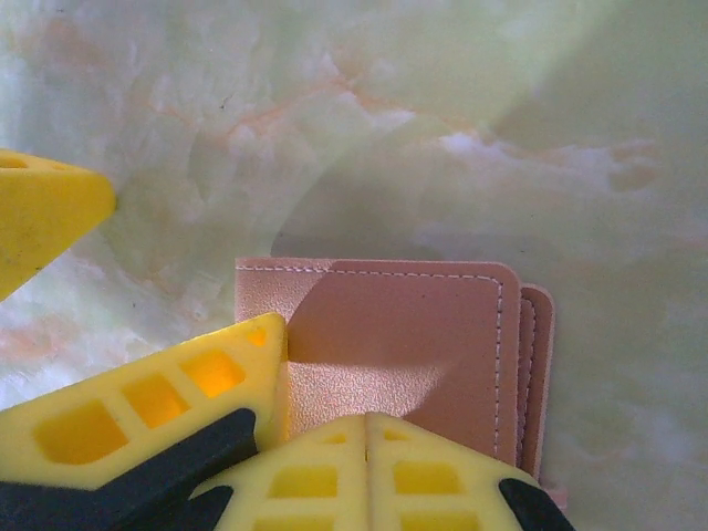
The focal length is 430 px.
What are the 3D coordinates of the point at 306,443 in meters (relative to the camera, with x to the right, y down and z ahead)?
(-0.009, 0.032, 0.077)

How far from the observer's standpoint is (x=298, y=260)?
10.8cm

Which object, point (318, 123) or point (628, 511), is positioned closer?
point (628, 511)

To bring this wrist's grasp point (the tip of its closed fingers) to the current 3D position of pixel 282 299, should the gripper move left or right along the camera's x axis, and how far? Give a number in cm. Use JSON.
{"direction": "left", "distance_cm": 2.1}

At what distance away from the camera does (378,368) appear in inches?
3.93

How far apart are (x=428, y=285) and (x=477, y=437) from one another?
34mm

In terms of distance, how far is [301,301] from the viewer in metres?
0.108

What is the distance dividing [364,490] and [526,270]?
5.5 cm

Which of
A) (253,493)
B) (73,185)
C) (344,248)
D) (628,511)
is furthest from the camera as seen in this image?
(73,185)

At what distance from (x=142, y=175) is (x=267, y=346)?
3.69 inches

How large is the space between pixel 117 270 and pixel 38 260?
25 mm

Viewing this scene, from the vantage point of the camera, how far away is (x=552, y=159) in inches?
3.40

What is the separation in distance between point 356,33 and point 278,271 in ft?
0.204

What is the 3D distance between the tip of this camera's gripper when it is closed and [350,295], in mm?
31

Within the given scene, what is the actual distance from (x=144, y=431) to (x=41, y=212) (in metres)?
0.112

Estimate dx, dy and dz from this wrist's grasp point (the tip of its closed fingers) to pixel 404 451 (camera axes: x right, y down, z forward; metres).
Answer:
(0.006, -0.005, -0.020)

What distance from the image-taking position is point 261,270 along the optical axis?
11.3cm

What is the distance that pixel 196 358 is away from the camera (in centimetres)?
8.4

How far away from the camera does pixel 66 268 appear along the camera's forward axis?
0.586 feet

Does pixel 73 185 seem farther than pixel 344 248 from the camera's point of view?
Yes

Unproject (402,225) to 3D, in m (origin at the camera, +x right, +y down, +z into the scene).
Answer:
(0.011, -0.010, 0.104)

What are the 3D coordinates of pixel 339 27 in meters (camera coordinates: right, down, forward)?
(-0.005, -0.060, 0.107)

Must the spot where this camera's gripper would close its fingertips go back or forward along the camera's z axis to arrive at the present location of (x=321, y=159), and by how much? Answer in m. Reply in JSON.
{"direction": "forward", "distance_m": 0.020}

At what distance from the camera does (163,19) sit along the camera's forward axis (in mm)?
138

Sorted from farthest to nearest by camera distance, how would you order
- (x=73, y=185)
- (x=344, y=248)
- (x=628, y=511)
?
(x=73, y=185)
(x=344, y=248)
(x=628, y=511)

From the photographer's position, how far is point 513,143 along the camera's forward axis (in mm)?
90
